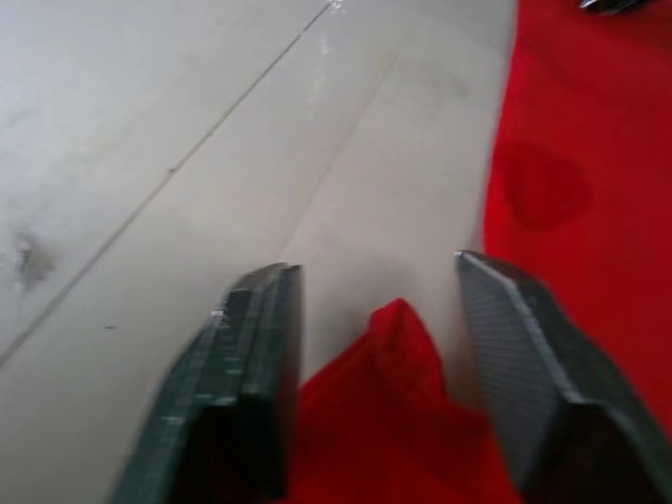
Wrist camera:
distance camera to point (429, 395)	89 millimeters
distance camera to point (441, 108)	156 millimeters
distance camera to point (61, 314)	91 millimeters
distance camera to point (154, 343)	91 millimeters
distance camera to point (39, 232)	100 millimeters
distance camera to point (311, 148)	133 millimeters
